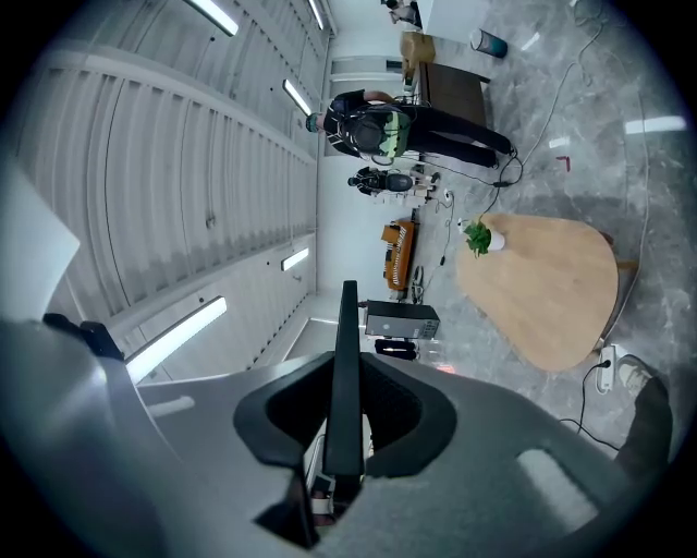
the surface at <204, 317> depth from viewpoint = 46.9 inches
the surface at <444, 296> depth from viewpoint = 80.1 inches
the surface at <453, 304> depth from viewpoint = 69.6 inches
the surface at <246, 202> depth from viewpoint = 76.9 inches
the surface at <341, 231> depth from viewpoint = 171.3 inches
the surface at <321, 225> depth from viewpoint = 172.0 inches
